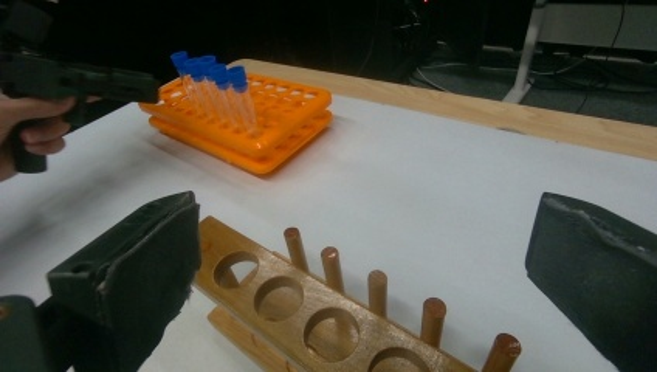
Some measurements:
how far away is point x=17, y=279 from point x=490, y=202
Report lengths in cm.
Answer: 42.3 cm
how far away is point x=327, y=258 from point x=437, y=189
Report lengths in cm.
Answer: 16.8 cm
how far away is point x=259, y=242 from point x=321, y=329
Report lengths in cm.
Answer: 15.0 cm
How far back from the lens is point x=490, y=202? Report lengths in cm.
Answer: 29.0 cm
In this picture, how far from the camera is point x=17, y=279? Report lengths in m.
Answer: 0.299 m
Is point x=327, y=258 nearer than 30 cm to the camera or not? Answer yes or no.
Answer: yes
